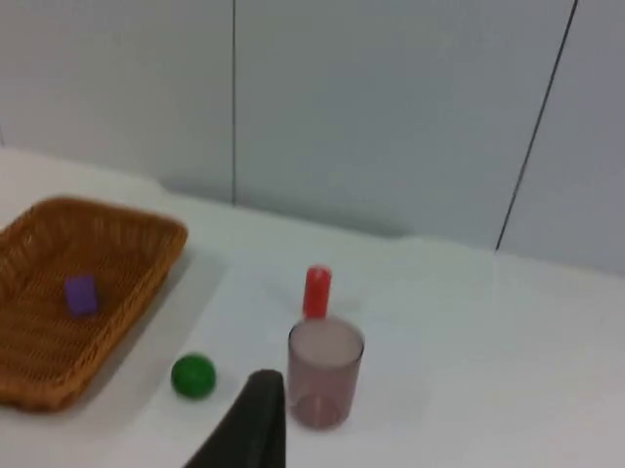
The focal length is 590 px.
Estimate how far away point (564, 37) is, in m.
0.682
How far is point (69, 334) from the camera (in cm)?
64.1
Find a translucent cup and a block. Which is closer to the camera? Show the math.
Translucent cup: pixel (326, 346), depth: about 57.1 cm
Block: pixel (81, 296), depth: about 66.0 cm
Depths: 57.1 < 66.0
Closer: translucent cup
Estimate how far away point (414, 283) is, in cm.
78.4
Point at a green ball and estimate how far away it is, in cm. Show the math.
Pixel: (193, 377)
Endpoints: (193, 354), (193, 399)
Span in pixels = 399 - 354 = 45 px
Physical span: about 4.3 cm
Depth = focal length * physical span / span in pixels = 590 * 4.3 / 45 = 56.4 cm
